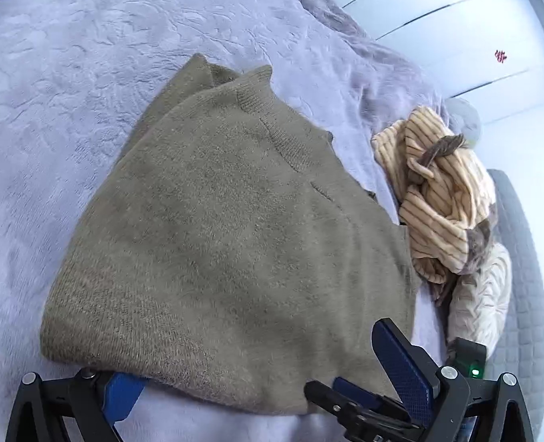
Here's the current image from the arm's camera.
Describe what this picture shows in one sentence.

A black gripper with blue parts is at a piece of grey-brown fabric spread on a fluffy pale lavender surface, with a cream striped cloth lying nearby.

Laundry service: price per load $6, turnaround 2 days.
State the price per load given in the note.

$6

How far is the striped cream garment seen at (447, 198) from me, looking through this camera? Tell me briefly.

The depth is 36.9 cm.

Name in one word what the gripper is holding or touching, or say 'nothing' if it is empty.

Fabric

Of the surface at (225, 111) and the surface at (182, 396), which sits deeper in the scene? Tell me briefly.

The surface at (225, 111), it's more distant.

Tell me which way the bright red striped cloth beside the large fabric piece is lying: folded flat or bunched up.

It's cream with brown stripes, not bright red, and it's bunched up.

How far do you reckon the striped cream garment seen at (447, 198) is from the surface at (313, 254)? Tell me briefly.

It comes to 36.1 cm.

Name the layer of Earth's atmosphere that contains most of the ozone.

The stratosphere

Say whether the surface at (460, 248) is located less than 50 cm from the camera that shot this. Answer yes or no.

Yes.

